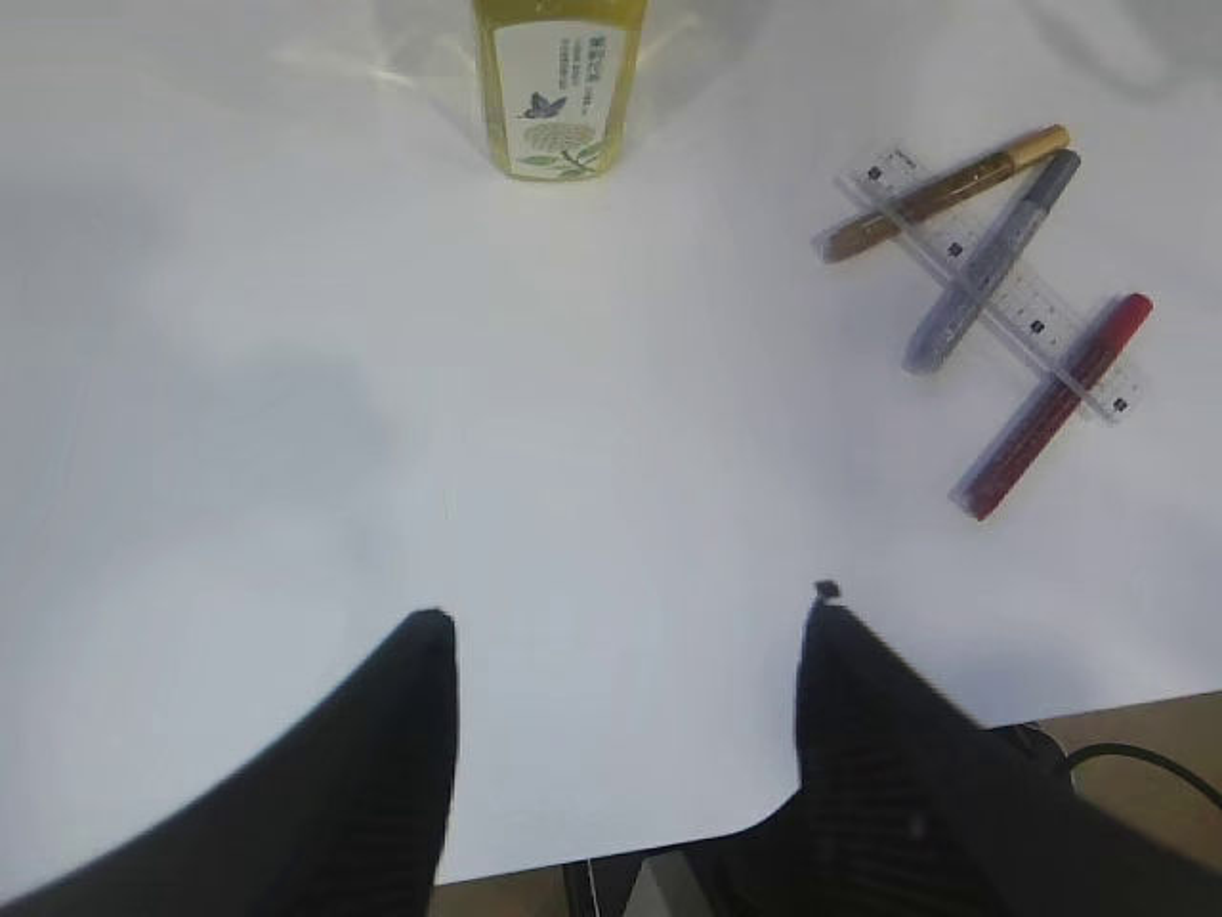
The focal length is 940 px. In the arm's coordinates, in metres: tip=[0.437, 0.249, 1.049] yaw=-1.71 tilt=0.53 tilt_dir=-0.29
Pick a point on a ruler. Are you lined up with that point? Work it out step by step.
Ruler: at (997, 285)
Going straight down, the gripper lands at: (558, 605)
Error right in the image ≈ 0.200 m
Error up in the image ≈ 0.147 m
Image right, in the arm's axes = (cos(yaw), sin(yaw)) = (cos(-1.71), sin(-1.71)) = (-0.139, -0.990)
Image up, in the arm's axes = (-sin(yaw), cos(yaw)) = (0.990, -0.139)
Move = error right · image right + error up · image up = 0.200 · (-0.139, -0.990) + 0.147 · (0.990, -0.139) = (0.118, -0.218) m
Target = tip + move = (0.437, 0.249) + (0.118, -0.218) = (0.555, 0.031) m
Distance to move = √(0.118² + (-0.218)²) = 0.248 m
Lined up (within 0.02 m)? 0.248 ≥ 0.02, so no
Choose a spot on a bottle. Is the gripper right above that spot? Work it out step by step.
Bottle: at (558, 81)
Going straight down, the gripper lands at: (558, 605)
Error right in the image ≈ -0.006 m
Error up in the image ≈ 0.188 m
Image right, in the arm's axes = (cos(yaw), sin(yaw)) = (cos(-1.71), sin(-1.71)) = (-0.139, -0.990)
Image up, in the arm's axes = (-sin(yaw), cos(yaw)) = (0.990, -0.139)
Move = error right · image right + error up · image up = -0.006 · (-0.139, -0.990) + 0.188 · (0.990, -0.139) = (0.187, -0.020) m
Target = tip + move = (0.437, 0.249) + (0.187, -0.020) = (0.624, 0.229) m
Distance to move = √(0.187² + (-0.020)²) = 0.188 m
Lined up (within 0.02 m)? 0.188 ≥ 0.02, so no
